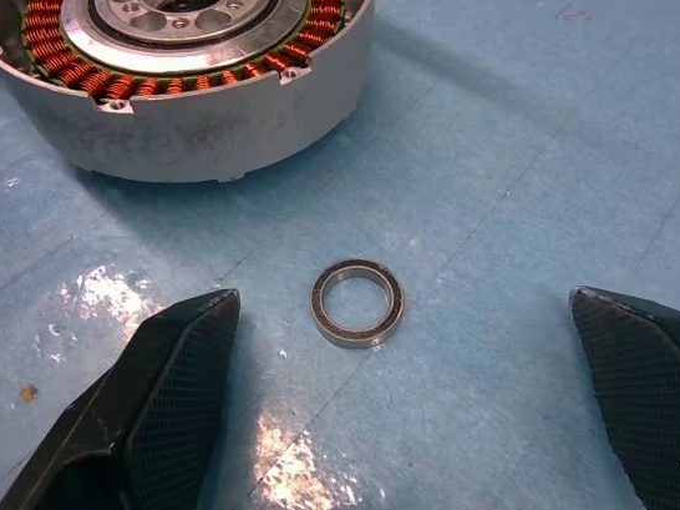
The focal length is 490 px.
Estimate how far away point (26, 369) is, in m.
0.103
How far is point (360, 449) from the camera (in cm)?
9.6
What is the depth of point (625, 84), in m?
0.154
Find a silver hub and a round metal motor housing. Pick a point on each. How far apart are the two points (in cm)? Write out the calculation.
Silver hub: at (150, 11), depth ≈ 12.1 cm
Round metal motor housing: at (219, 134), depth ≈ 11.0 cm
Gap in the image plane ≈ 3.9 cm
Depth gap = 12.1 − 11.0 = 1.1 cm
Total distance = √(gap in the image plane² + depth gap²) = √(3.9² + 1.1²) = 4.1 cm
